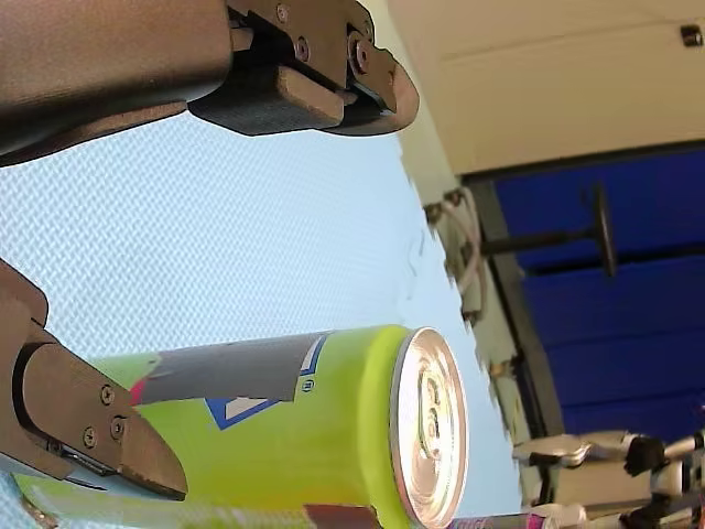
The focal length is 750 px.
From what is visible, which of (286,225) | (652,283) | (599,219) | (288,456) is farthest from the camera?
(652,283)

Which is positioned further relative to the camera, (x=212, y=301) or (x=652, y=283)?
(x=652, y=283)

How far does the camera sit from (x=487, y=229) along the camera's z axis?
9.353ft

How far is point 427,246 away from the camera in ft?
2.163

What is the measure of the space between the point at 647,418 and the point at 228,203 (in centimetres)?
350.6

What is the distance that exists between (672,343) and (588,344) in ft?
1.367

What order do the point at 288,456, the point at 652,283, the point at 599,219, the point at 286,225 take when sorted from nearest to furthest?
1. the point at 288,456
2. the point at 286,225
3. the point at 599,219
4. the point at 652,283

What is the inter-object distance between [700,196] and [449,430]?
2678 millimetres

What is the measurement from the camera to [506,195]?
270.7 centimetres

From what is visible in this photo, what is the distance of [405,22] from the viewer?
7.750 feet

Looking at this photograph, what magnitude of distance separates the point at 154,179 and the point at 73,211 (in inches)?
2.28

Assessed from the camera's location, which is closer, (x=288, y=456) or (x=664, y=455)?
(x=288, y=456)

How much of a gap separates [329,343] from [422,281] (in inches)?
17.76

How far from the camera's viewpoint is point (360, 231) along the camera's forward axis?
1.745 ft

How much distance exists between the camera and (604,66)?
2211 millimetres

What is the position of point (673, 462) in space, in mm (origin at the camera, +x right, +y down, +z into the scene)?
(1258, 540, 2146)

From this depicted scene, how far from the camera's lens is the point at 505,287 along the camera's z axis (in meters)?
3.049

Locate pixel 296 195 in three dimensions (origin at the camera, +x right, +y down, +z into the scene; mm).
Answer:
(-3, -65, 454)

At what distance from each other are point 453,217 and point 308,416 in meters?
2.357

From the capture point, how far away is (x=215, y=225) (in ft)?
1.227

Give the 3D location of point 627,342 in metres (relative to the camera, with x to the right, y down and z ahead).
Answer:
(1.456, 0.177, 3.023)

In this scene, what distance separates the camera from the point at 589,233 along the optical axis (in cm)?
221.9
